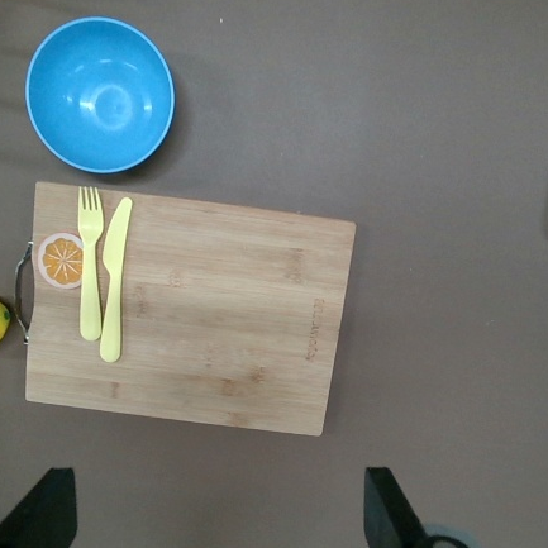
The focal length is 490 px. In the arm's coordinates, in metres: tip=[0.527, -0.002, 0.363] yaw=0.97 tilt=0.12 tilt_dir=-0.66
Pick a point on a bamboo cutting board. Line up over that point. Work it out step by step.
Bamboo cutting board: at (232, 290)
Spot straight below the gripper: (244, 281)
Offset right in the picture ≈ -0.013 m
Offset up in the picture ≈ -0.009 m
Picture right, in the arm's axes = (cos(yaw), sin(yaw)) = (cos(0.97), sin(0.97)) = (0.565, 0.825)
Picture up, in the arm's axes = (-sin(yaw), cos(yaw)) = (-0.825, 0.565)
Move = offset right × picture right + offset up × picture up = -0.013 × (0.565, 0.825) + (-0.009) × (-0.825, 0.565) = (0.000, -0.016) m
New position = tip + move = (0.527, -0.002) + (0.000, -0.016) = (0.527, -0.018) m
Distance to move = √(0.000² + (-0.016)²) = 0.016 m
Lined up to begin with (within 0.02 m)? 0.016 < 0.02, so yes
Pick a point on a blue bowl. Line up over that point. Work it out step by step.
Blue bowl: at (100, 91)
Spot straight below the gripper: (244, 281)
Offset right in the picture ≈ -0.138 m
Offset up in the picture ≈ 0.193 m
Picture right, in the arm's axes = (cos(yaw), sin(yaw)) = (cos(0.97), sin(0.97)) = (0.565, 0.825)
Picture up, in the arm's axes = (-sin(yaw), cos(yaw)) = (-0.825, 0.565)
Move = offset right × picture right + offset up × picture up = -0.138 × (0.565, 0.825) + 0.193 × (-0.825, 0.565) = (-0.237, -0.005) m
New position = tip + move = (0.527, -0.002) + (-0.237, -0.005) = (0.290, -0.007) m
Distance to move = √((-0.237)² + (-0.005)²) = 0.237 m
Lined up to begin with (within 0.02 m)? 0.237 ≥ 0.02, so no
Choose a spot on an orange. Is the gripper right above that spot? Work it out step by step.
Orange: at (61, 249)
Spot straight below the gripper: (244, 281)
Offset right in the picture ≈ -0.187 m
Offset up in the picture ≈ 0.038 m
Picture right, in the arm's axes = (cos(yaw), sin(yaw)) = (cos(0.97), sin(0.97)) = (0.565, 0.825)
Picture up, in the arm's axes = (-sin(yaw), cos(yaw)) = (-0.825, 0.565)
Move = offset right × picture right + offset up × picture up = -0.187 × (0.565, 0.825) + 0.038 × (-0.825, 0.565) = (-0.137, -0.133) m
New position = tip + move = (0.527, -0.002) + (-0.137, -0.133) = (0.390, -0.135) m
Distance to move = √((-0.137)² + (-0.133)²) = 0.191 m
Lined up (within 0.02 m)? 0.191 ≥ 0.02, so no
